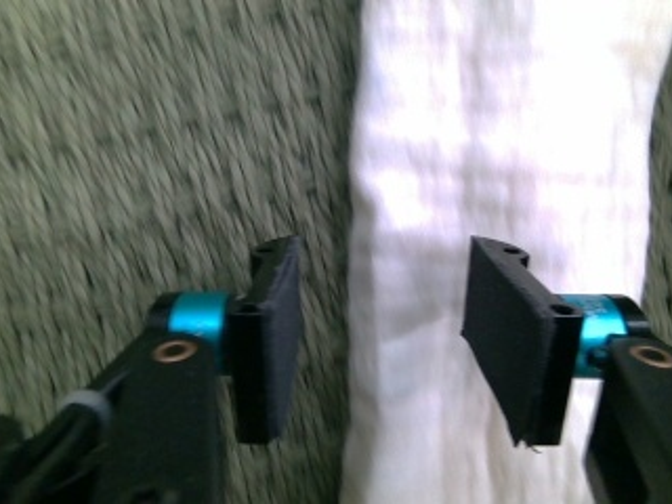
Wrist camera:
Which one is less deep in the scene, the surface at (568,463) or the surface at (488,322)?
the surface at (488,322)

Length of the straight line joining the cloth seen at (494,148) and the surface at (568,463)?
8.2 cm

camera to the cloth seen at (494,148) distance pls
10.1 cm

Figure out whether the surface at (206,345) or the surface at (334,162) is nearer the camera.
the surface at (206,345)

Depth reading at the surface at (43,127)?
11.0 cm

